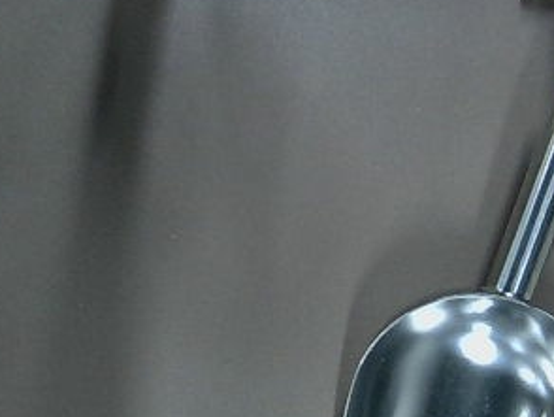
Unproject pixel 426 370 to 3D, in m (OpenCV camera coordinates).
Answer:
(0.059, 0.064, 0.344)

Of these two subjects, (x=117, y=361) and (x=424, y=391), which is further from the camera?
(x=117, y=361)

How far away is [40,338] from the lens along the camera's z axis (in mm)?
369

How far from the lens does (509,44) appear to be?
39.1 cm

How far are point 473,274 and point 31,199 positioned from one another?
7.68 inches

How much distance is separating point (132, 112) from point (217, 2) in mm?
61

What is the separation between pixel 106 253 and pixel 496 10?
20.1 cm

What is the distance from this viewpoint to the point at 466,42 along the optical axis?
39.0cm

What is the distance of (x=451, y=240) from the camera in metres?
0.383

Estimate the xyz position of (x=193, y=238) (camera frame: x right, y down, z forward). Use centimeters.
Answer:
(-3.6, 1.3, 37.6)

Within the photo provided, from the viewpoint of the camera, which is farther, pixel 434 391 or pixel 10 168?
pixel 10 168

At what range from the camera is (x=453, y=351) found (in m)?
0.342

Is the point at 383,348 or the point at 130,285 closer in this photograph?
the point at 383,348

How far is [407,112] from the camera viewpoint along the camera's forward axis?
1.266 ft

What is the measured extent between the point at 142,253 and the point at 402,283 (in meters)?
0.114

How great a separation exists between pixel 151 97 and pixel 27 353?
12.3 centimetres

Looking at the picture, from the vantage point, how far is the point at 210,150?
14.95 inches

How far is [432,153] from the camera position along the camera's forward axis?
0.385 meters

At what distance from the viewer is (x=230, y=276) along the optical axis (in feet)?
1.233

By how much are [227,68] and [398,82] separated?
75mm

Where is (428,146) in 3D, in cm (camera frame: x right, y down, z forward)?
(6.6, -2.7, 38.5)
